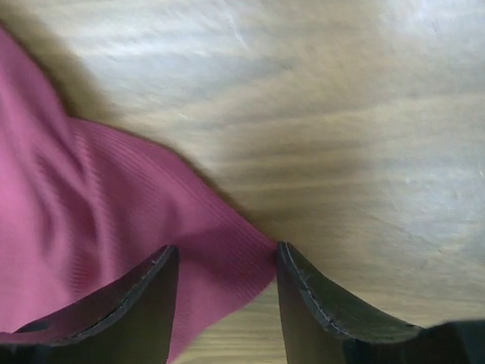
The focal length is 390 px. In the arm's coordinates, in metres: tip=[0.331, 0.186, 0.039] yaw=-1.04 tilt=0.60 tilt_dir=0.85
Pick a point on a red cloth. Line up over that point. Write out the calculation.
Red cloth: at (45, 202)
Where the gripper would land: (228, 249)
Error right in the picture ≈ -0.069 m
Error up in the picture ≈ 0.020 m
Picture right, in the arm's axes = (cos(yaw), sin(yaw)) = (cos(-1.04), sin(-1.04)) = (0.506, -0.862)
Picture up, in the arm's axes = (-sin(yaw), cos(yaw)) = (0.862, 0.506)
Move = error right × picture right + error up × picture up = -0.069 × (0.506, -0.862) + 0.020 × (0.862, 0.506) = (-0.018, 0.070) m
Target = tip + move = (0.331, 0.186) + (-0.018, 0.070) = (0.313, 0.256) m
Distance to move = √((-0.018)² + 0.070²) = 0.072 m
Lined up already (within 0.02 m)? 0.072 ≥ 0.02, so no
